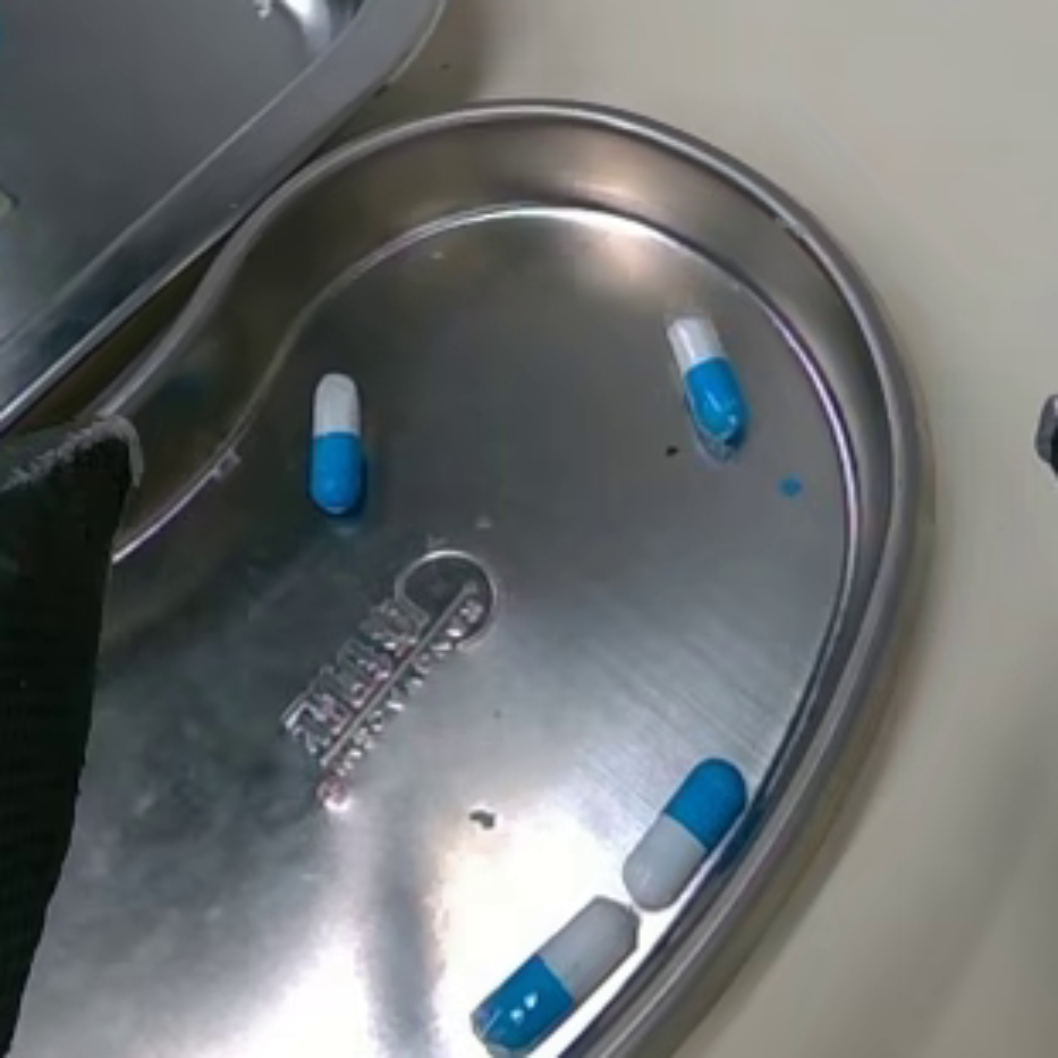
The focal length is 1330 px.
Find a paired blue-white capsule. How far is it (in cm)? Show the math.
Pixel: (705, 365)
Opposite edges: (687, 318), (730, 447)
Apparent span = sqrt((730 - 687)**2 + (447 - 318)**2) = 136 px
Actual span ~ 2.1 cm
Depth = focal length * actual span / apparent span = 1330 * 2.1 / 136 = 20.5 cm
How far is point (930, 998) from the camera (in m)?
0.152
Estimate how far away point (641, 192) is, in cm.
20.7
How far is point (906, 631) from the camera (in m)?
0.175
